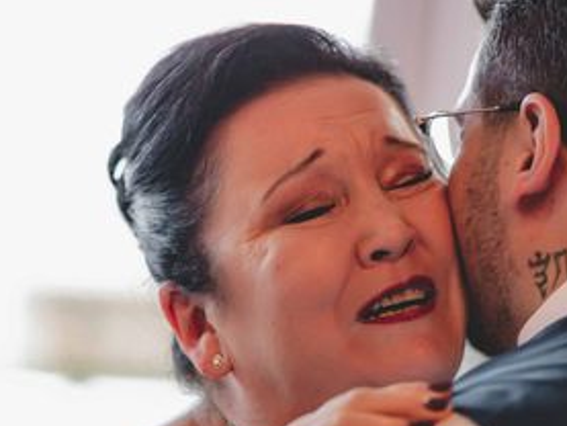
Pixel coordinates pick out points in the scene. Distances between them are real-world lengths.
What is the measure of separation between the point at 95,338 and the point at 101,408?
0.09 m

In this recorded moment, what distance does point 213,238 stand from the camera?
158 cm

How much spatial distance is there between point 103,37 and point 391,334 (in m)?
0.40

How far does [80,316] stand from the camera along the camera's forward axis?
1.60m

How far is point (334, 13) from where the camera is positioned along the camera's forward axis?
190cm

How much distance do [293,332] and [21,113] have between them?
12.5 inches

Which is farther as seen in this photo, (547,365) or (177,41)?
(177,41)

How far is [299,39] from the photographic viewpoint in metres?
1.65

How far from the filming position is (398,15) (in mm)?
2052

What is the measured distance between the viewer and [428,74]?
2.12 m

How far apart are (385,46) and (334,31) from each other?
215 mm

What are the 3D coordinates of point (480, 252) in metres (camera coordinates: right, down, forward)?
(0.16, 0.03, 1.39)

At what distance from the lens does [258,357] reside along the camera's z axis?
5.18ft

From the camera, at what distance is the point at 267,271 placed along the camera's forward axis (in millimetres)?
1529

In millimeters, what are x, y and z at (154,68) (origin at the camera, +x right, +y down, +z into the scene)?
(-123, -138, 1623)

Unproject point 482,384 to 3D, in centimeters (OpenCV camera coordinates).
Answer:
(13, 11, 109)

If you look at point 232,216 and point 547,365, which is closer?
point 547,365

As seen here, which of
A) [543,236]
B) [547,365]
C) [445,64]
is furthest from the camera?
[445,64]

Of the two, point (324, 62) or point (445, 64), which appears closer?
point (324, 62)

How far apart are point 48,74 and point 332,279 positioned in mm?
326

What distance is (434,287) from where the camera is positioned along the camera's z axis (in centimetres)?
148

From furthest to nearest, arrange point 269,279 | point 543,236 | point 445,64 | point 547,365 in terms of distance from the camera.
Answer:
point 445,64
point 269,279
point 543,236
point 547,365

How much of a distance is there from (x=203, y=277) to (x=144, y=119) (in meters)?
0.16
